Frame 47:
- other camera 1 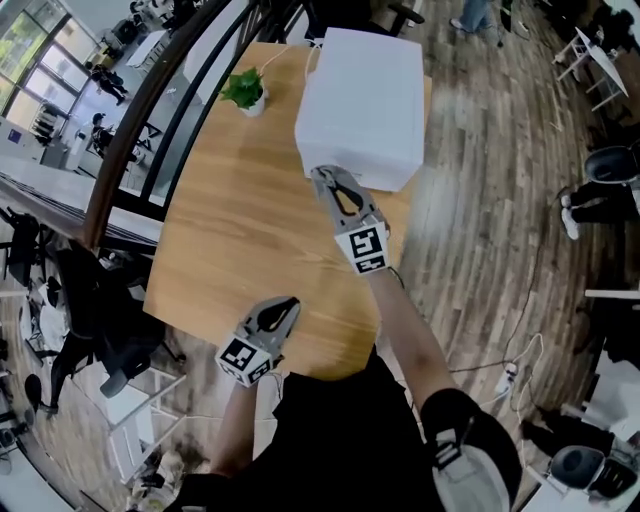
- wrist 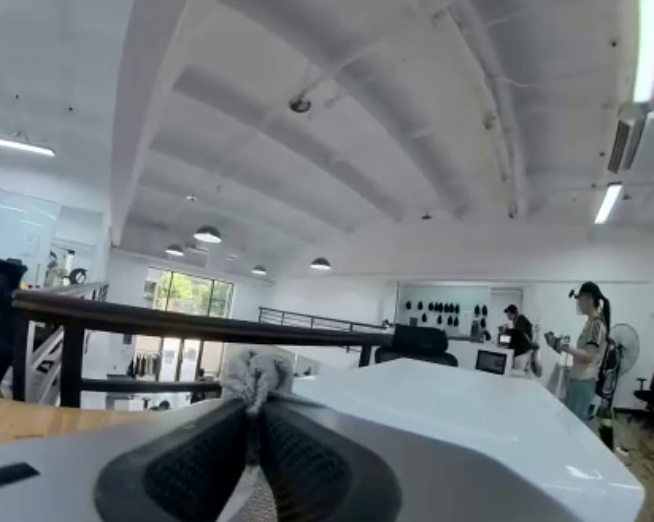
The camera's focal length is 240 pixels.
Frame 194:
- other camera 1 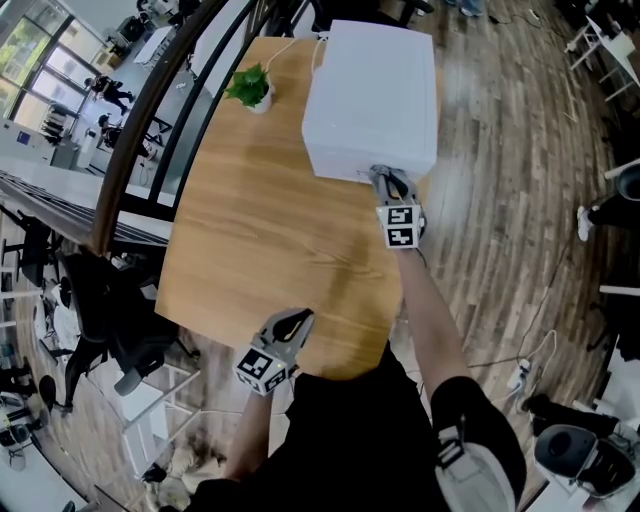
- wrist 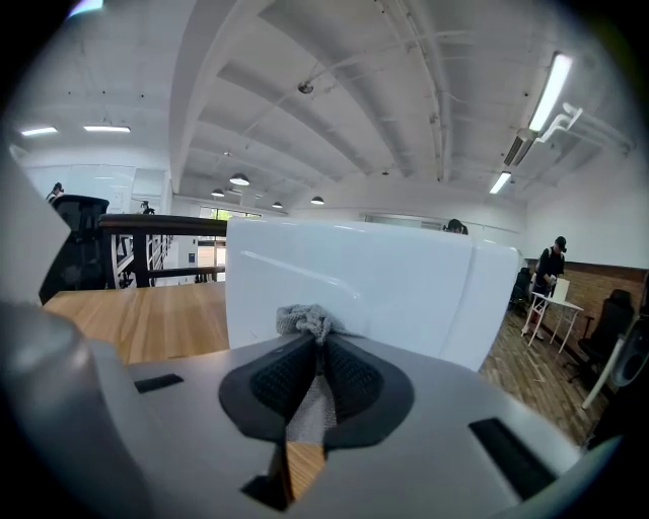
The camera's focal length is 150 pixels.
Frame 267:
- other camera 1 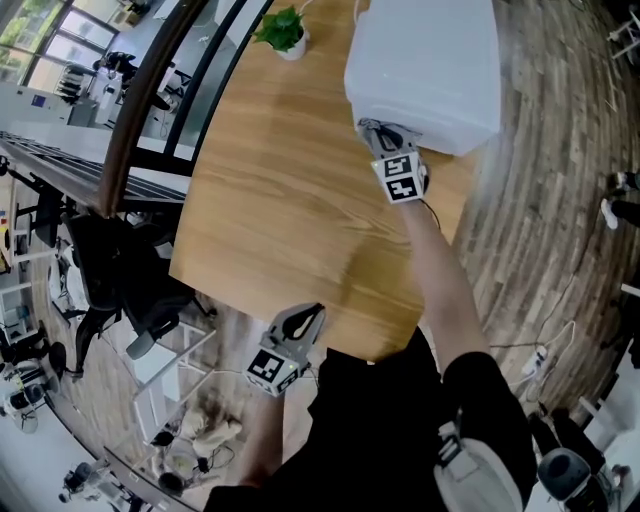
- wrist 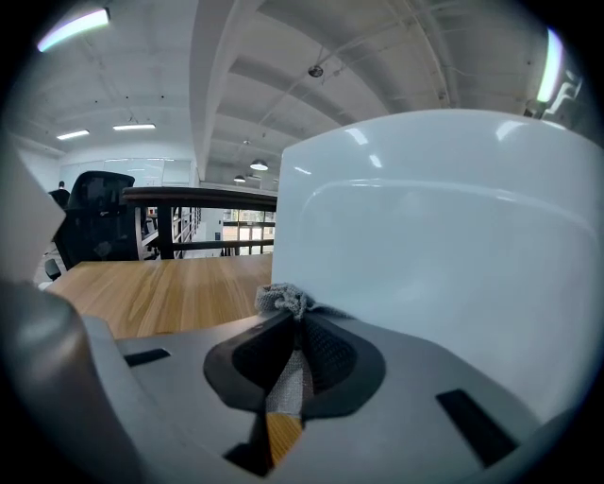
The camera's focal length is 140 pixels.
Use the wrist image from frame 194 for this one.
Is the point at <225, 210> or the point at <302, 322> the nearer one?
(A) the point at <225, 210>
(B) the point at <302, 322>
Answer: B
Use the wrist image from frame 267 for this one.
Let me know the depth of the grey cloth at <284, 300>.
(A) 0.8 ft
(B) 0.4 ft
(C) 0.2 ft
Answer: B
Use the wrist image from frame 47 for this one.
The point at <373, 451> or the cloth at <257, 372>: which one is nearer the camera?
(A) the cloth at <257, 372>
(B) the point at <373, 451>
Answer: B
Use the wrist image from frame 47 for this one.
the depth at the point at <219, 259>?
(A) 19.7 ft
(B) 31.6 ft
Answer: A
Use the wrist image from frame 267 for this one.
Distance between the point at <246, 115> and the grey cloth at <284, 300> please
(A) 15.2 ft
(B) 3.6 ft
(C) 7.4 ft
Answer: A
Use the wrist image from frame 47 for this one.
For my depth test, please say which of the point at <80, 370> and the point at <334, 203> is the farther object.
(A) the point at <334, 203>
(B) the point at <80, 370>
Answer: A
